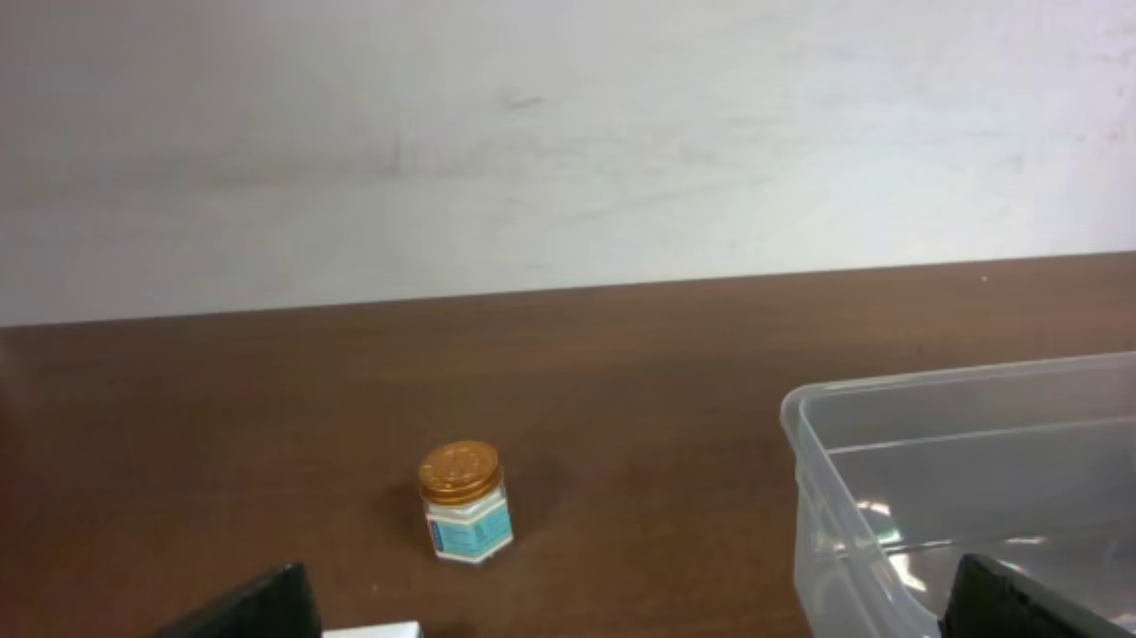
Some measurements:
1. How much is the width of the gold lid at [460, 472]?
38 mm
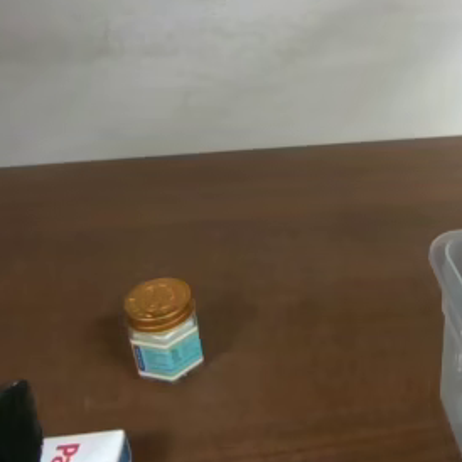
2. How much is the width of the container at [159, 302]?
37 mm
